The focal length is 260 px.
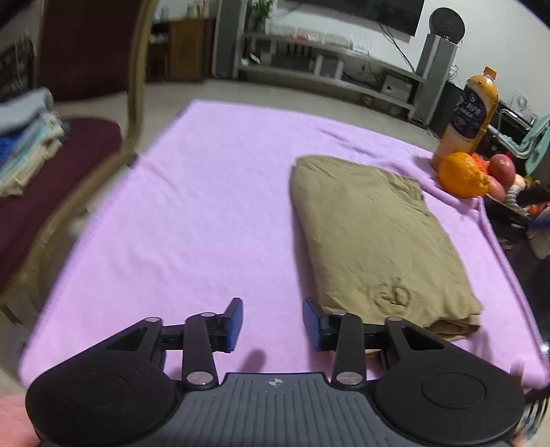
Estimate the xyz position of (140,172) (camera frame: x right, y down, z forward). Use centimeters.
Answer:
(-19.4, -10.0, 31.1)

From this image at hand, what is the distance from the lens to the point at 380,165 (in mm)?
429

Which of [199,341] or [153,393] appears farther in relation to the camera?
[199,341]

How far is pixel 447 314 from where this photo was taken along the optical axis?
20.5 cm

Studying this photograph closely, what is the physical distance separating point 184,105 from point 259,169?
59.18 inches

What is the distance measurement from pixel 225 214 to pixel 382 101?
2.302 m

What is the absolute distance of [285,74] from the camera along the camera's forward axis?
1767 millimetres

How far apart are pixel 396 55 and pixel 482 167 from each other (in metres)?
2.054

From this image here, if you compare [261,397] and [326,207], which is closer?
[261,397]

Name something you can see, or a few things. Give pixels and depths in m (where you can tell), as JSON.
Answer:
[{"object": "orange juice bottle", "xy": [471, 110], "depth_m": 0.354}, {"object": "purple cloth", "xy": [193, 213], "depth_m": 0.276}, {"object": "dark red chair", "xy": [69, 144]}, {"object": "tan garment", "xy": [375, 237], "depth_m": 0.251}]

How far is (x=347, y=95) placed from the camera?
1933 mm

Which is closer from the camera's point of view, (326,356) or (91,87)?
(326,356)

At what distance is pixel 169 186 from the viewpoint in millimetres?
300

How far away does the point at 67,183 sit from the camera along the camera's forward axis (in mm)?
232

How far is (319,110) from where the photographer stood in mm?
1643

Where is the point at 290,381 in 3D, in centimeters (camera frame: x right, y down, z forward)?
(0.3, 3.6, 6.0)

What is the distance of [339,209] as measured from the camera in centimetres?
28.0

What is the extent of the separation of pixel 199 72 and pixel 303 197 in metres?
2.069
